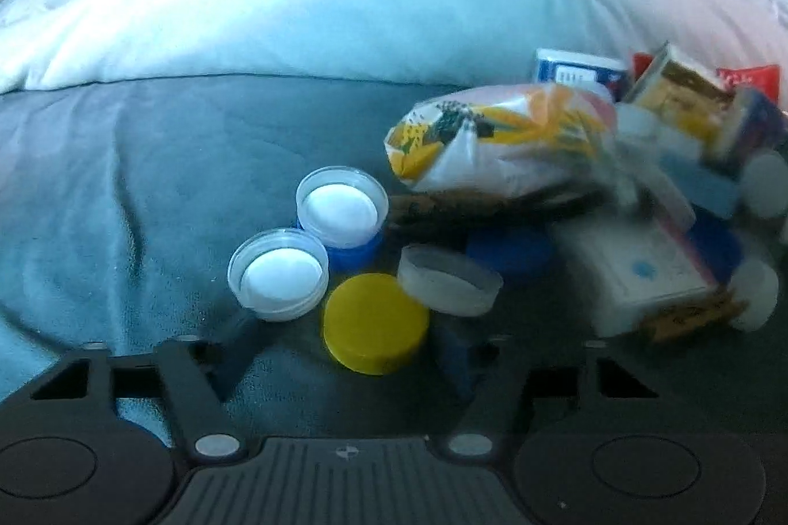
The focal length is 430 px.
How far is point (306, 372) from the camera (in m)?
0.145
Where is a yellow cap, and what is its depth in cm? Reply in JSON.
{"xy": [354, 326], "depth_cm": 14.4}
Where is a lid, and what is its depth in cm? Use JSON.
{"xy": [466, 295], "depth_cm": 14.9}
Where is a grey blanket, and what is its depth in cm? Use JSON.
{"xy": [41, 225], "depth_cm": 22.0}
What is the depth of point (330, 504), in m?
0.048
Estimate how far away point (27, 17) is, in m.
0.500
